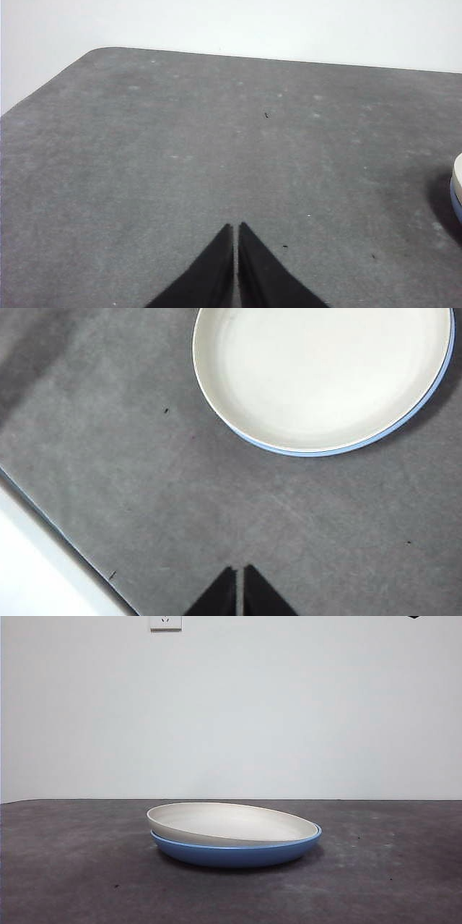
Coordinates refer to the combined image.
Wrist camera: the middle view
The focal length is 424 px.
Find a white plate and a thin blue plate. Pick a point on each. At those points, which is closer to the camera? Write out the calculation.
White plate: at (323, 348), depth ≈ 36.4 cm
Thin blue plate: at (380, 435), depth ≈ 31.0 cm
Comparison: 31.0 < 36.4
Closer: thin blue plate
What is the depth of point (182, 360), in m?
0.415
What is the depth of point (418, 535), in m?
0.303
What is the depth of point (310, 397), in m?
0.355
